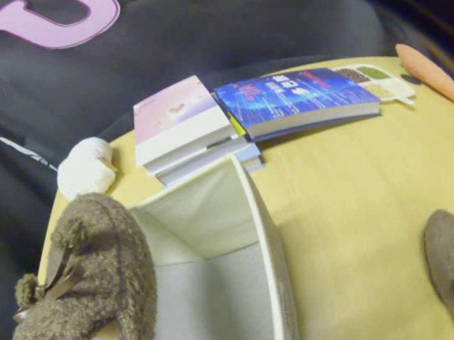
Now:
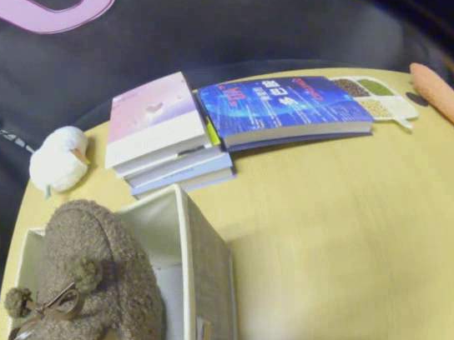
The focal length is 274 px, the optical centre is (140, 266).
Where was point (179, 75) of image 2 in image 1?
[194, 78]
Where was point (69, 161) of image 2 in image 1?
[97, 168]
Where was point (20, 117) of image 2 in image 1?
[42, 135]
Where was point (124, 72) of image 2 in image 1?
[139, 83]
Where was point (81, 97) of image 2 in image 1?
[100, 110]
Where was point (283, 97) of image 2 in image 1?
[294, 88]
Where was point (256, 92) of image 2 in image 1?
[269, 87]
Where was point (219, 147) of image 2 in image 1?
[245, 137]
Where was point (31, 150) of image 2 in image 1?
[55, 167]
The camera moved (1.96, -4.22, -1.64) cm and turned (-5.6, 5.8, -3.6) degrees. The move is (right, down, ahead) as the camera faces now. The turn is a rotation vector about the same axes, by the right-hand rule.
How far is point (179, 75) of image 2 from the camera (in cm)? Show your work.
In image 1: (194, 78)
Lens distortion: too large to triangulate
Estimated depth ≈ 40.4 cm
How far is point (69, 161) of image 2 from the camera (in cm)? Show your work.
In image 1: (97, 168)
Lens distortion: too large to triangulate
Estimated depth ≈ 49.8 cm
